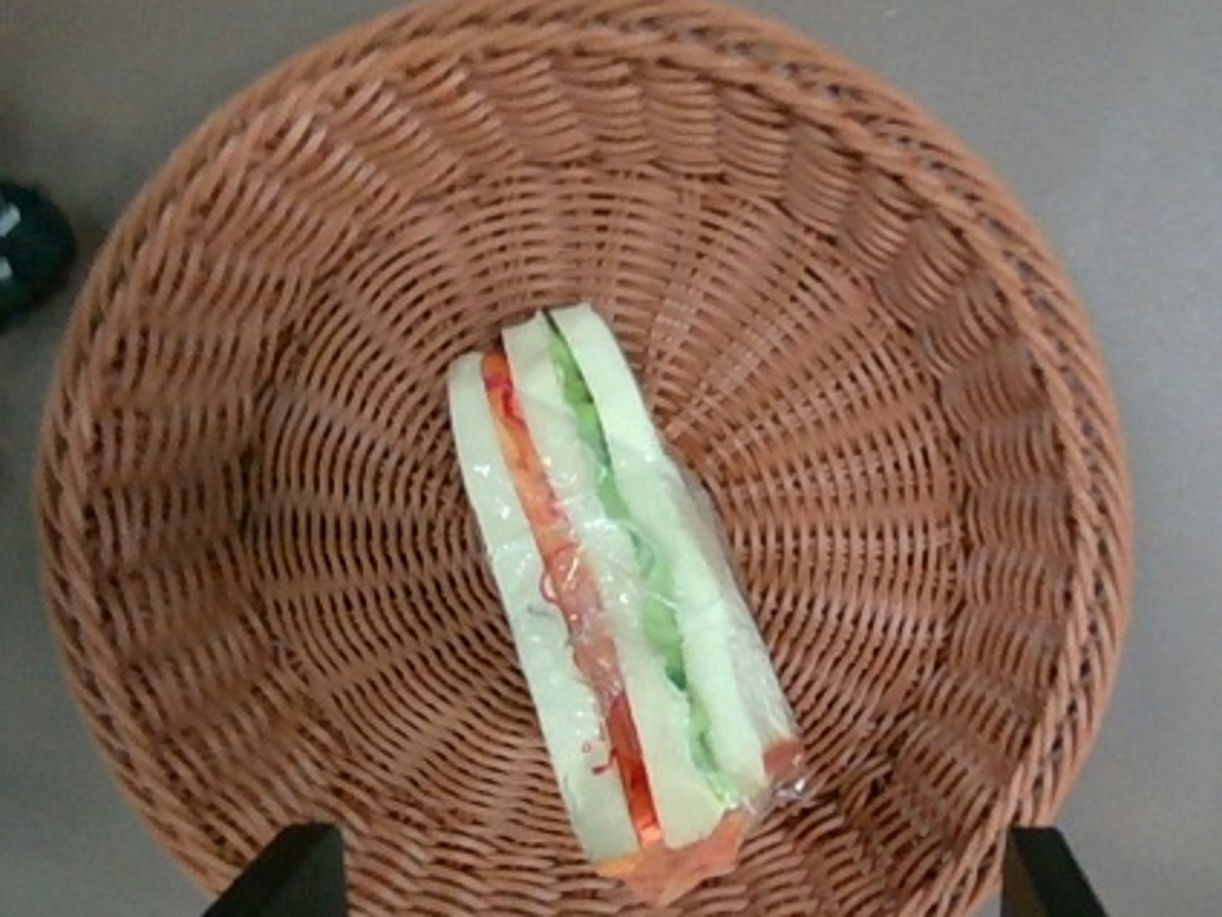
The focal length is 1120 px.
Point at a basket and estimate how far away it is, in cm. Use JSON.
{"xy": [269, 356], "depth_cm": 32.9}
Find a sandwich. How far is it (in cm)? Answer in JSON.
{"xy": [621, 595], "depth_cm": 25.4}
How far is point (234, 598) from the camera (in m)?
0.340
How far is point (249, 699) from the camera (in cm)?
33.9
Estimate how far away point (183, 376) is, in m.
0.308
